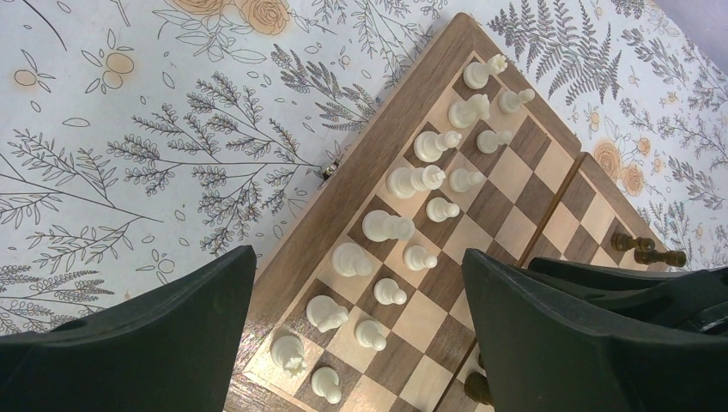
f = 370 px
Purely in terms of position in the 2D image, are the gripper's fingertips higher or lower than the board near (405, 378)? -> In the 2D image, the gripper's fingertips appear higher than the board near (405, 378).
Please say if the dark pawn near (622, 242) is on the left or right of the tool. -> The dark pawn near (622, 242)? right.
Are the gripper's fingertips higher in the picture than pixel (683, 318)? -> Yes.
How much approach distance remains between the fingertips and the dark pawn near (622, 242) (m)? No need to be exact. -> 0.09 m from the fingertips.
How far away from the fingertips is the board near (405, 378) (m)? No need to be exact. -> I estimate 0.12 m.
